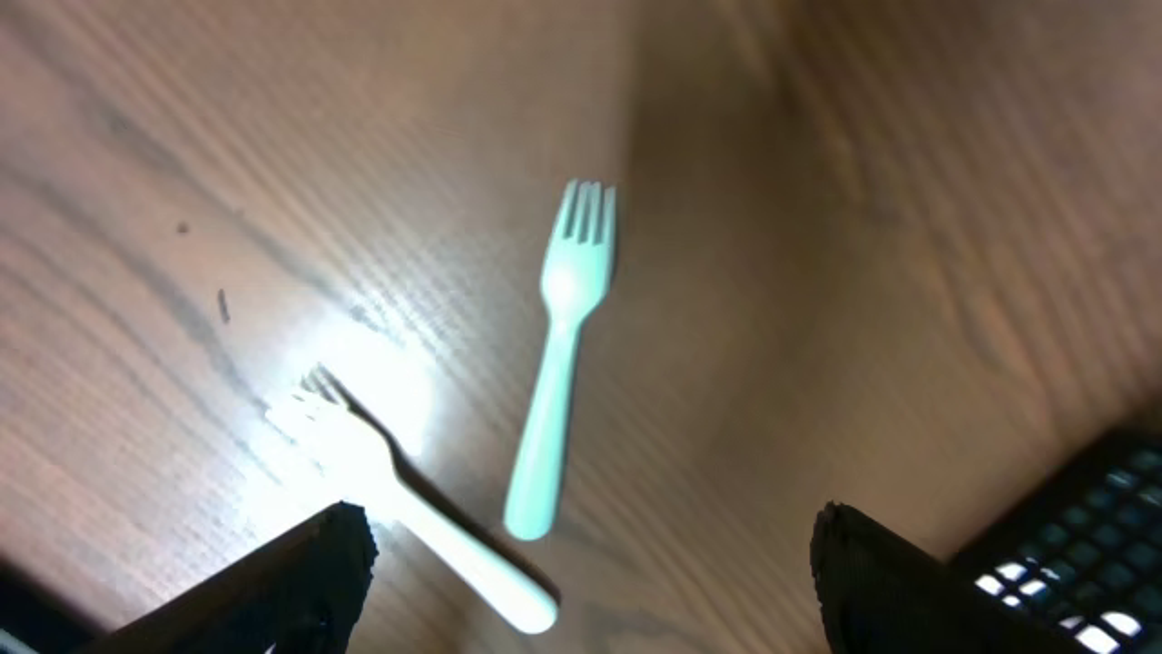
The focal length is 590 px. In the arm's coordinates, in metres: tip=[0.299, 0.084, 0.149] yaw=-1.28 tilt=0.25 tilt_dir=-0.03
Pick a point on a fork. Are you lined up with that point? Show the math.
Fork: pixel (578, 257)
Spot straight below the gripper: (552, 328)
Gap right in the picture ≈ 0.010 m
Gap up in the picture ≈ 0.030 m
Picture right, in the arm's axes = (cos(yaw), sin(yaw)) = (cos(-1.28), sin(-1.28)) = (0.287, -0.958)
Picture up, in the arm's axes = (-sin(yaw), cos(yaw)) = (0.958, 0.287)
Move = gap right × picture right + gap up × picture up = 0.010 × (0.287, -0.958) + 0.030 × (0.958, 0.287) = (0.032, -0.001) m
New position = tip + move = (0.299, 0.084) + (0.032, -0.001) = (0.331, 0.083) m
Distance to move = √(0.032² + (-0.001)²) = 0.032 m
Lined up (within 0.02 m)? 0.032 ≥ 0.02, so no
